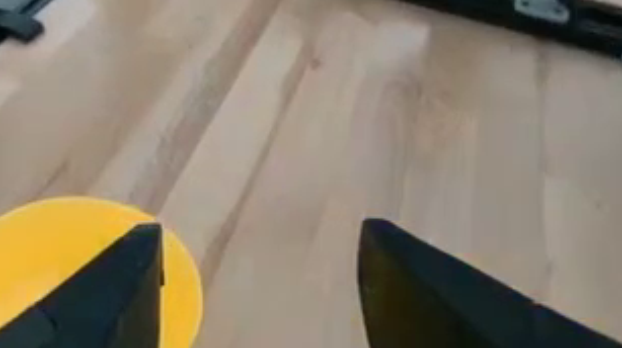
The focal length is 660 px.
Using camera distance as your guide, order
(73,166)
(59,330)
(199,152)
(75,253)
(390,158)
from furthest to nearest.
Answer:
(390,158) > (199,152) > (73,166) > (75,253) > (59,330)

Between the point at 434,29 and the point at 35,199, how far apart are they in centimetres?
41.2

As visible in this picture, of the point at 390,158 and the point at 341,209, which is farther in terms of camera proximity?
the point at 390,158

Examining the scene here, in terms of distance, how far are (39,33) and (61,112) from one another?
0.104 meters

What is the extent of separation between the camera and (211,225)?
0.402 m

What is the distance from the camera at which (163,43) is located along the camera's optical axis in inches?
21.00

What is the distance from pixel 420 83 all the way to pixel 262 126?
155 millimetres

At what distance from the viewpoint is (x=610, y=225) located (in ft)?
1.586

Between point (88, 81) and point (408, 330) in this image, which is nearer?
point (408, 330)

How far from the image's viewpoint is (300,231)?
0.415m

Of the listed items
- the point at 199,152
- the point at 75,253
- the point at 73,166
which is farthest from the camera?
the point at 199,152

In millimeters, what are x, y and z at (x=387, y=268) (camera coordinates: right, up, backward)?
(10, -13, -96)

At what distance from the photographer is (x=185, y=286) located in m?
0.315

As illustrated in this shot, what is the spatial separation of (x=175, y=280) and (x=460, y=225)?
0.683 feet

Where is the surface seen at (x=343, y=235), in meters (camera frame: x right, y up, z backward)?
(0.018, -0.038, -0.420)

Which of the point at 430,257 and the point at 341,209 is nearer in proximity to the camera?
the point at 430,257

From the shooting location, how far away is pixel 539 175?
0.508 m

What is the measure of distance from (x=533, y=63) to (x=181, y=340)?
45.5cm

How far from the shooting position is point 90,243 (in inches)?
13.30

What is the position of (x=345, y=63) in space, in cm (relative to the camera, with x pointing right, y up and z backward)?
(2.7, 9.4, -56.7)

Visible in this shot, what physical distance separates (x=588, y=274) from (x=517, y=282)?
5.1 centimetres

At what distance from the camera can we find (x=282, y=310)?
36.9 cm

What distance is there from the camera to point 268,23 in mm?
591
